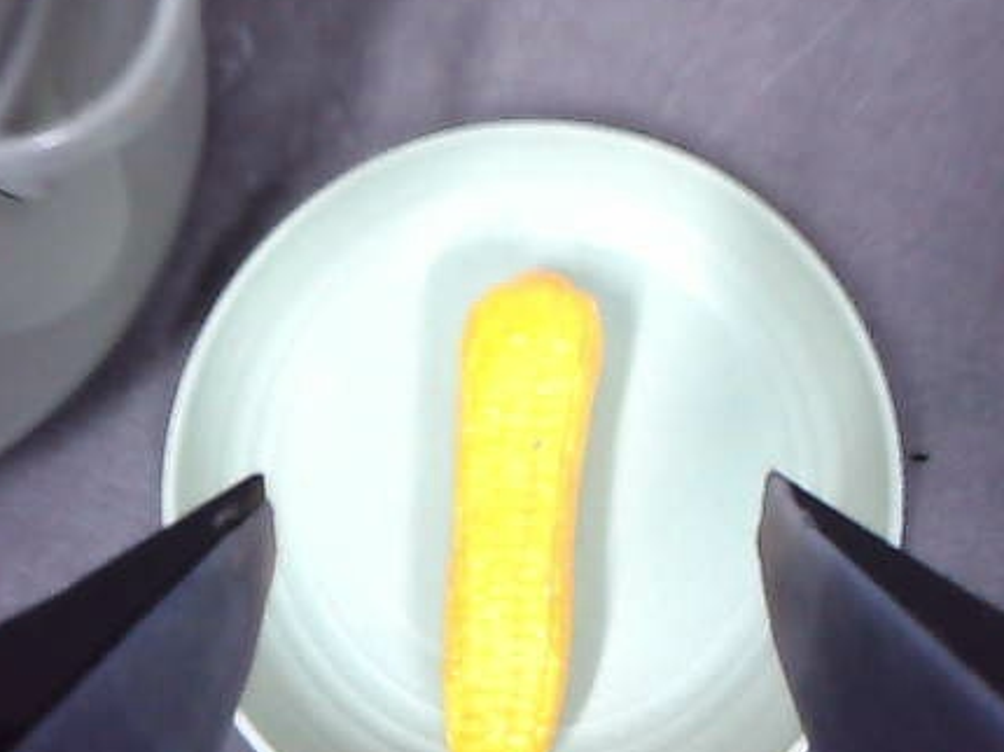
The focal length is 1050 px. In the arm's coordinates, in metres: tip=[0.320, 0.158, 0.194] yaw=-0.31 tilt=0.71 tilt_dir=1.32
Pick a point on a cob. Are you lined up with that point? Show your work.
Cob: pixel (519, 526)
Where the gripper would land if lowered vertically: (535, 583)
Gap right in the image ≈ -0.005 m
Gap up in the image ≈ 0.014 m
Image right, in the arm's axes = (cos(yaw), sin(yaw)) = (cos(-0.31), sin(-0.31)) = (0.952, -0.305)
Image up, in the arm's axes = (-sin(yaw), cos(yaw)) = (0.305, 0.952)
Move = gap right · image right + gap up · image up = -0.005 · (0.952, -0.305) + 0.014 · (0.305, 0.952) = (0.000, 0.015) m
Goal = tip + move = (0.320, 0.158) + (0.000, 0.015) = (0.320, 0.173) m
Length of the move = √(0.000² + 0.015²) = 0.015 m
Lined up (within 0.02 m)? 0.015 < 0.02, so yes
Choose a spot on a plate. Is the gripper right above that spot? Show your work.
Plate: pixel (314, 374)
Where the gripper would land if lowered vertically: (535, 583)
Gap right in the image ≈ -0.068 m
Gap up in the image ≈ 0.062 m
Image right, in the arm's axes = (cos(yaw), sin(yaw)) = (cos(-0.31), sin(-0.31)) = (0.952, -0.305)
Image up, in the arm's axes = (-sin(yaw), cos(yaw)) = (0.305, 0.952)
Move = gap right · image right + gap up · image up = -0.068 · (0.952, -0.305) + 0.062 · (0.305, 0.952) = (-0.046, 0.080) m
Goal = tip + move = (0.320, 0.158) + (-0.046, 0.080) = (0.274, 0.238) m
Length of the move = √((-0.046)² + 0.080²) = 0.092 m
Lined up (within 0.02 m)? 0.092 ≥ 0.02, so no
